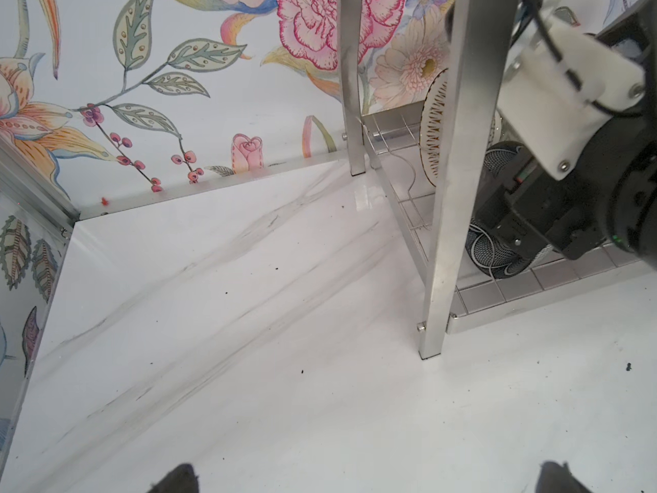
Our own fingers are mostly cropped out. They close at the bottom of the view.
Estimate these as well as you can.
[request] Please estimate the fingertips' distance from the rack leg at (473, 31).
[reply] 5.5 in.
